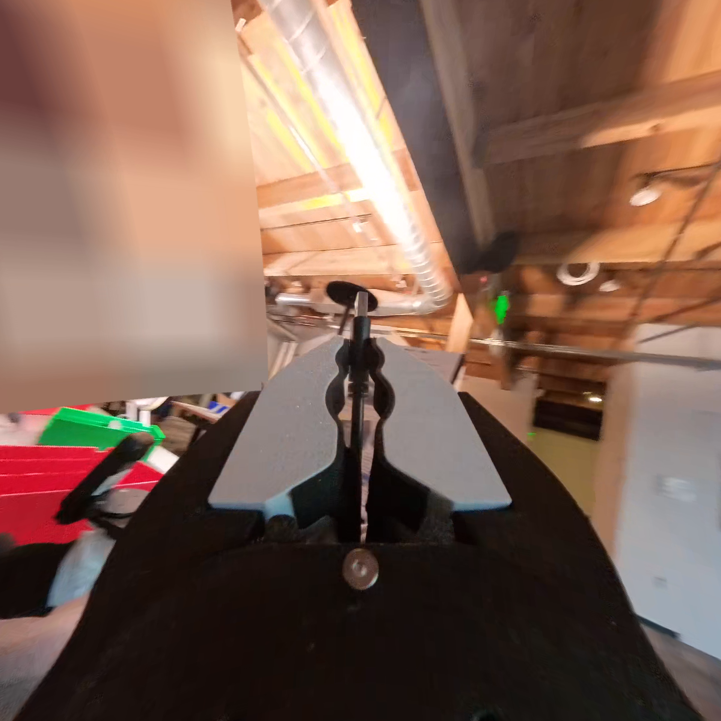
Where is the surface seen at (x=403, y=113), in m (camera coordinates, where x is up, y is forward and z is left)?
(1.125, 1.377, -0.197)

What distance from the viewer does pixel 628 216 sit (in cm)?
264.8

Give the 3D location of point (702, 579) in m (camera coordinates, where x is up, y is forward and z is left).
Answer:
(-2.239, 3.085, -3.483)

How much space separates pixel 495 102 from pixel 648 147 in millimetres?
1106

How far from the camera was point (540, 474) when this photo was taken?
70 millimetres

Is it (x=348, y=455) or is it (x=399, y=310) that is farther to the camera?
(x=399, y=310)

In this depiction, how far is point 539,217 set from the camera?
2.94 metres

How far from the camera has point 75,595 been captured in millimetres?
334

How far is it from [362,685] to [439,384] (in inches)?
2.87

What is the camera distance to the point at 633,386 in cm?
393.0

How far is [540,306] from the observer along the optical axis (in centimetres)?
406.0

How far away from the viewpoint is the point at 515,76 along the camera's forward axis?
6.405ft

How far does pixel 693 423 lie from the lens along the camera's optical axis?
3488 mm

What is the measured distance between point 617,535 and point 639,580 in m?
0.43

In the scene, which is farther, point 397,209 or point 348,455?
point 397,209

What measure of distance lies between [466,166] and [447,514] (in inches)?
106.95

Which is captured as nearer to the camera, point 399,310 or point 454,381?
point 454,381

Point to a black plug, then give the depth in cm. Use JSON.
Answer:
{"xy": [361, 331], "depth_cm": 13.0}
